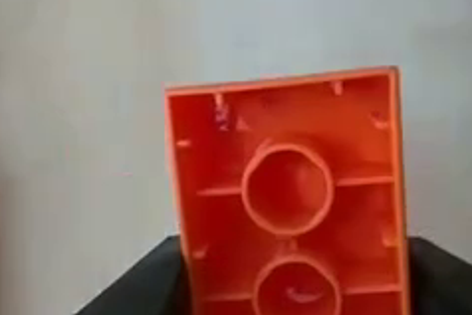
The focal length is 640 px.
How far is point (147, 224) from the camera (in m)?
0.209
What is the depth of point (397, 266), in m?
0.091
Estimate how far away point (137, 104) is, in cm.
21.3
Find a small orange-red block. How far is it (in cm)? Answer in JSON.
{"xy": [288, 165], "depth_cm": 9.2}
